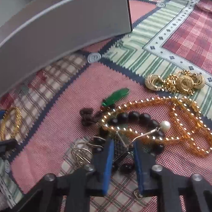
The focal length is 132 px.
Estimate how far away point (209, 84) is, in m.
0.154
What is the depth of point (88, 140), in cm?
15.0
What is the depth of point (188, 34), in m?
0.199
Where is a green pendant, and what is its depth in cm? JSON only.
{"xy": [117, 96], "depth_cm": 16.0}
